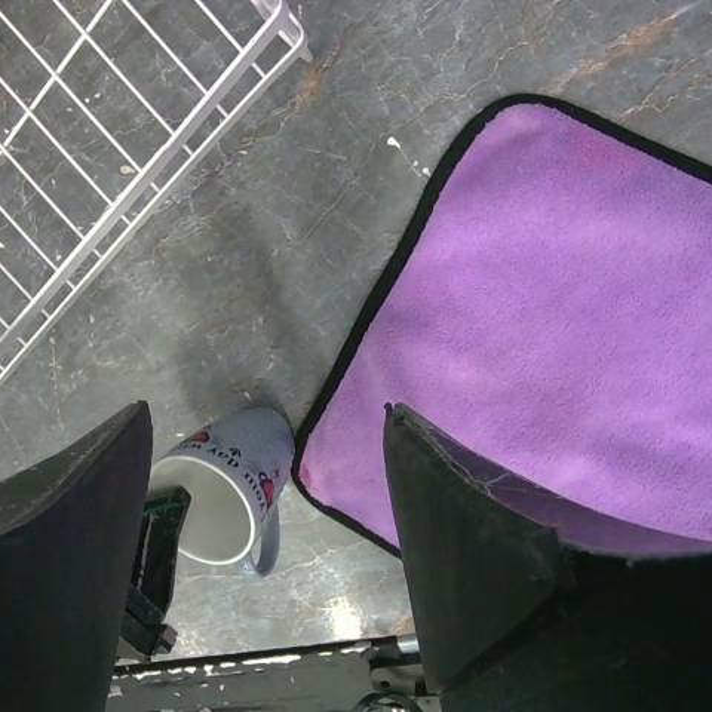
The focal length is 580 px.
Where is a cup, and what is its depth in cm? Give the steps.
Location: (232, 466)
Opposite edges: (207, 563), (230, 416)
Span in the image = sqrt((230 - 207)^2 + (563 - 416)^2) = 149 px
Real span ≈ 8.4 cm
Distance from the camera = focal length * real span / span in the image = 580 * 8.4 / 149 = 32.7 cm
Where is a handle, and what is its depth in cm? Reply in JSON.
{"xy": [251, 567], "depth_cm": 33.6}
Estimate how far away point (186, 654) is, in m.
0.467
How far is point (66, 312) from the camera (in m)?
0.397
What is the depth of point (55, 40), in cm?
34.3
